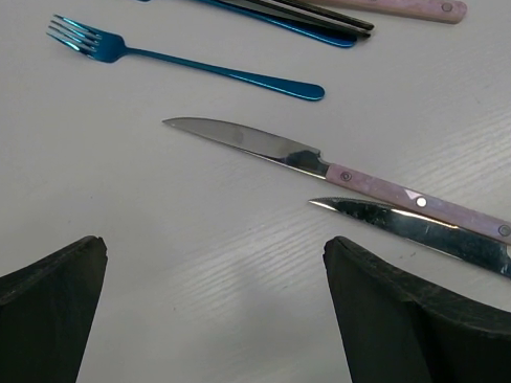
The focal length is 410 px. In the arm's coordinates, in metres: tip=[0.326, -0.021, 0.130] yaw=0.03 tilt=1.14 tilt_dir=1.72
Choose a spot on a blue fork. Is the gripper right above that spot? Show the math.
Blue fork: pixel (103, 45)
Going straight down, the gripper lands at: (266, 265)
Gap right in the image ≈ -0.119 m
Gap up in the image ≈ 0.170 m
Image right, in the arm's axes = (cos(yaw), sin(yaw)) = (cos(0.03), sin(0.03)) = (1.000, 0.030)
Image up, in the arm's axes = (-sin(yaw), cos(yaw)) = (-0.030, 1.000)
Move = gap right · image right + gap up · image up = -0.119 · (1.000, 0.030) + 0.170 · (-0.030, 1.000) = (-0.124, 0.166) m
Goal = tip + move = (0.326, -0.021) + (-0.124, 0.166) = (0.202, 0.145) m
Length of the move = √((-0.124)² + 0.166²) = 0.207 m
Lined up (within 0.02 m)? 0.207 ≥ 0.02, so no
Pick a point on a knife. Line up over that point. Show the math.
Knife: pixel (295, 155)
Going straight down, the gripper lands at: (266, 265)
Gap right in the image ≈ 0.022 m
Gap up in the image ≈ 0.070 m
Image right, in the arm's axes = (cos(yaw), sin(yaw)) = (cos(0.03), sin(0.03)) = (1.000, 0.030)
Image up, in the arm's axes = (-sin(yaw), cos(yaw)) = (-0.030, 1.000)
Move = gap right · image right + gap up · image up = 0.022 · (1.000, 0.030) + 0.070 · (-0.030, 1.000) = (0.020, 0.071) m
Goal = tip + move = (0.326, -0.021) + (0.020, 0.071) = (0.346, 0.050) m
Length of the move = √(0.020² + 0.071²) = 0.074 m
Lined up before the move (within 0.02 m)? 0.074 ≥ 0.02, so no
